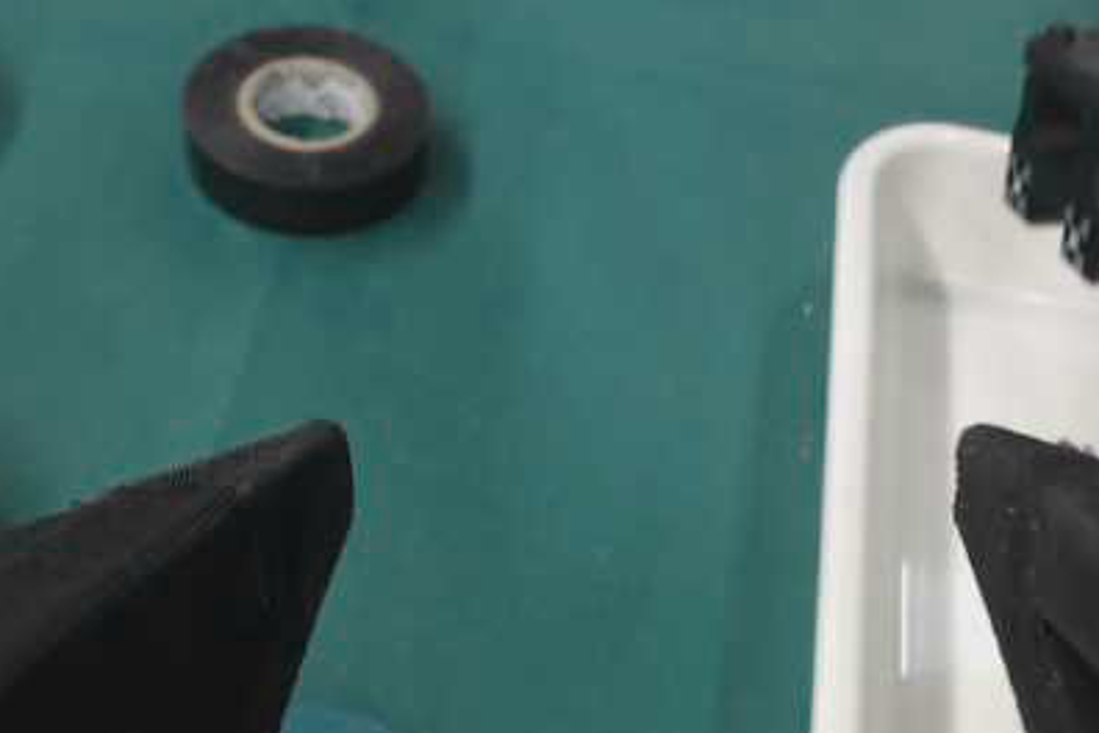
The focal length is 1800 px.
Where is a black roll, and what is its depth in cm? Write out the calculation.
Position in the image: (303, 118)
Opposite edges: (187, 130), (428, 130)
Size in the image = 428 − 187 = 241 px
Physical size ≈ 6.3 cm
Distance = focal length × physical size ÷ size in the image = 1800 × 6.3 ÷ 241 = 47.1 cm
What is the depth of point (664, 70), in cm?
54.7
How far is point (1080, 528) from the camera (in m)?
0.120
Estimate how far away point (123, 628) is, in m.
0.107
